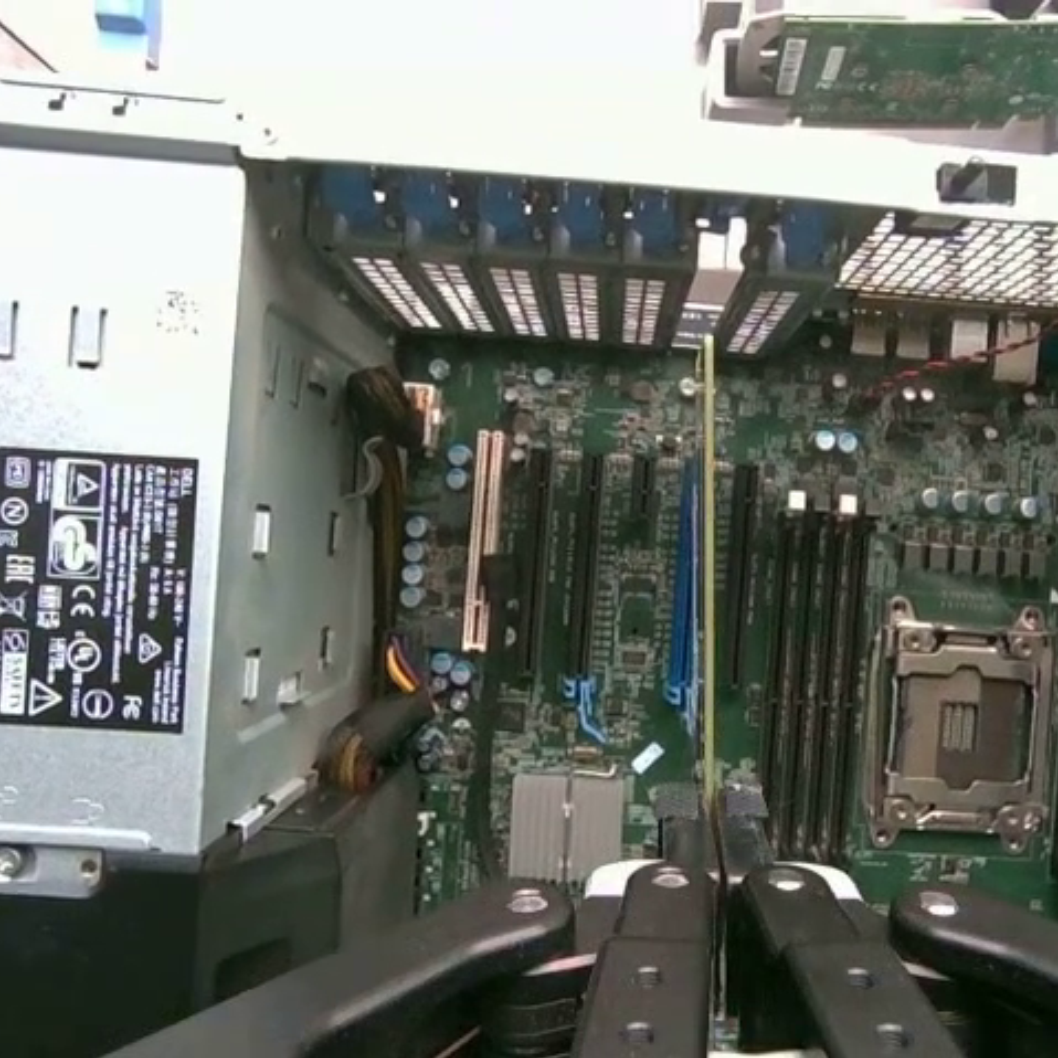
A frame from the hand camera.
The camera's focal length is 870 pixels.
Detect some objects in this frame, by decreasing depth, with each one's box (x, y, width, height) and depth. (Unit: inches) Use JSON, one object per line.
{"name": "blue plastic part", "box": [665, 462, 35, 274], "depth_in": 13.5}
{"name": "blue plastic part", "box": [561, 676, 46, 68], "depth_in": 13.2}
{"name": "blue plastic part", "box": [698, 199, 49, 35], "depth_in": 9.5}
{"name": "blue plastic part", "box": [629, 190, 51, 68], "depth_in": 9.3}
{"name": "blue plastic part", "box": [557, 183, 48, 69], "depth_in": 9.2}
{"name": "blue plastic part", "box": [780, 203, 50, 69], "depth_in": 9.2}
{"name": "blue plastic part", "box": [400, 170, 64, 71], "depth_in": 9.1}
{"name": "blue plastic part", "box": [477, 179, 53, 68], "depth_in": 9.1}
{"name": "blue plastic part", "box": [318, 166, 66, 68], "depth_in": 9.1}

